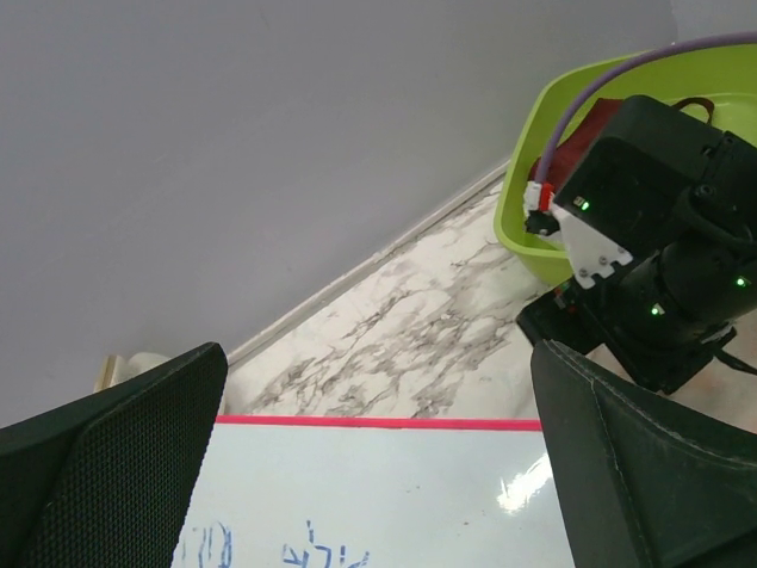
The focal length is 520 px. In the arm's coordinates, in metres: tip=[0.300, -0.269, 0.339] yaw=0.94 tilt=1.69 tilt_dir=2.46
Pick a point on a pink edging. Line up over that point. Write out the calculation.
Pink edging: at (494, 427)
Spot straight below the gripper: below the image
Offset right in the image ≈ 0.002 m
Offset up in the image ≈ 0.063 m
Image right, in the arm's axes = (cos(yaw), sin(yaw)) = (cos(0.94), sin(0.94)) = (0.590, 0.808)
Image up, in the arm's axes = (-sin(yaw), cos(yaw)) = (-0.808, 0.590)
Move = offset right * image right + offset up * image up = 0.002 * (0.590, 0.808) + 0.063 * (-0.808, 0.590) = (-0.050, 0.039) m
New position = tip + move = (0.300, -0.269) + (-0.050, 0.039) = (0.250, -0.230) m
Distance to move = sqrt((-0.050)^2 + 0.039^2) = 0.063 m
Lined up before the move (within 0.02 m)? 0.063 >= 0.02, so no
